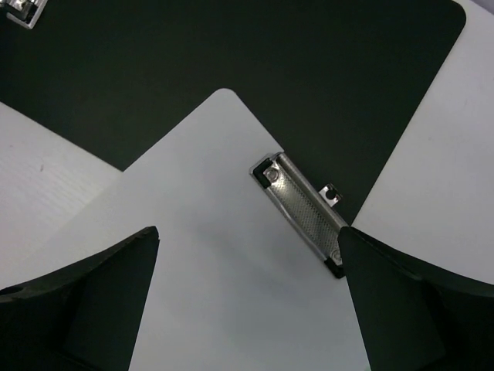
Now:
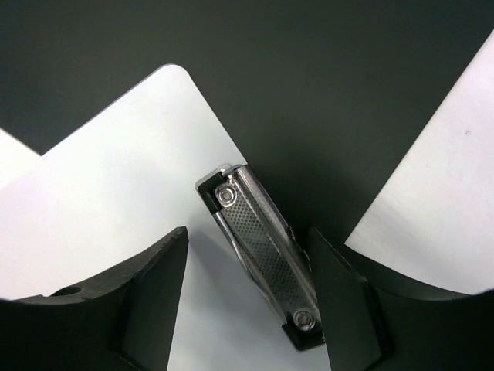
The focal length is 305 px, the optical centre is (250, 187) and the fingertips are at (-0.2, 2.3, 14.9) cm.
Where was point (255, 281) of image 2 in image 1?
[298, 232]
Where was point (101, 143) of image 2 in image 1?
[171, 153]
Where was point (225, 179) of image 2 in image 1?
[271, 163]
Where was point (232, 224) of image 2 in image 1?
[279, 194]
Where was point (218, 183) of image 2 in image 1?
[266, 166]
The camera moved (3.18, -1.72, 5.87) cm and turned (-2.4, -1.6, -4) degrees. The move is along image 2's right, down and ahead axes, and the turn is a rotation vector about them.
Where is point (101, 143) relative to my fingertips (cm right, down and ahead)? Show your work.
Match in image 1: (171, 153)
Lens distortion: small
With the camera's turn undone = (171, 153) rotated by (2.4, 1.6, 4) degrees = (183, 135)
Disparity in x = 183 - 101 = 82 px
Pixels from centre = 183 - 250 = -67 px
Depth = (focal length * move right - pixels from centre * move ahead) / disparity = (305 * 3.18 - (-67) * 5.87) / 82 = (969.9 - (-393.29)) / 82 = 1363.19 / 82 = 16.6 cm
Right of the camera = (x - centre x) * depth / focal length = (101 - 250) * 16.6 / 305 = -8.1 cm
Down from the camera = (y - centre y) * depth / focal length = (143 - 187) * 16.6 / 305 = -2.4 cm
From the fingertips = (right, down, depth) - fingertips = (-8.1, -2.4, 16.6) - (-0.2, 2.3, 14.9) = (-7.9, -4.7, 1.7) cm
Between the fingers? no
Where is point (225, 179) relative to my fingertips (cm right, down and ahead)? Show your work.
Match in image 1: (271, 163)
Lens distortion: small
With the camera's turn undone = (271, 163) rotated by (2.4, 1.6, 4) degrees = (282, 152)
Disparity in x = 282 - 225 = 57 px
Pixels from centre = 282 - 250 = 32 px
Depth = (focal length * move right - pixels from centre * move ahead) / disparity = (305 * 3.18 - 32 * 5.87) / 57 = (969.9 - 187.84) / 57 = 782.06 / 57 = 13.7 cm
Right of the camera = (x - centre x) * depth / focal length = (225 - 250) * 13.7 / 305 = -1.1 cm
Down from the camera = (y - centre y) * depth / focal length = (179 - 187) * 13.7 / 305 = -0.4 cm
From the fingertips = (right, down, depth) - fingertips = (-1.1, -0.4, 13.7) - (-0.2, 2.3, 14.9) = (-0.9, -2.7, -1.2) cm
Between the fingers? no
